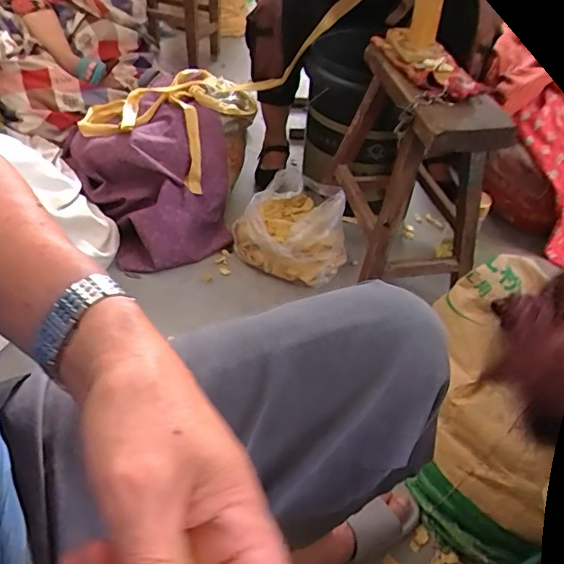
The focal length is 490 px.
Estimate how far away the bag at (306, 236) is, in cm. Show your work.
Opposite edges: (289, 167), (289, 282)
Actual size ≈ 25.7 cm
Size in the image = 282 - 167 = 115 px
Depth = focal length * actual size / size in the image = 490 * 25.7 / 115 = 109.5 cm
